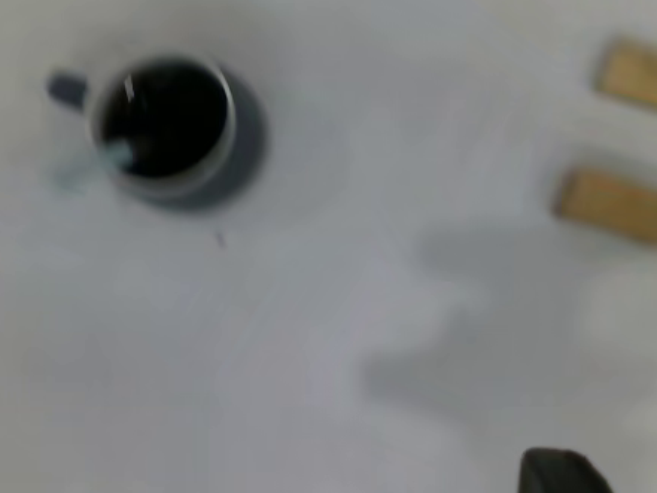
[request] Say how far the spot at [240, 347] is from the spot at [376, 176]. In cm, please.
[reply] approx. 13.2 centimetres
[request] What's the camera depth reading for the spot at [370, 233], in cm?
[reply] approx. 54.7 centimetres
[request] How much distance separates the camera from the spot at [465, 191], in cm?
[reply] approx. 54.5 centimetres
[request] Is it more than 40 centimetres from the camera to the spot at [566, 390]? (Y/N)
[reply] Y
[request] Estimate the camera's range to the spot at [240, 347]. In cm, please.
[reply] approx. 54.8 centimetres
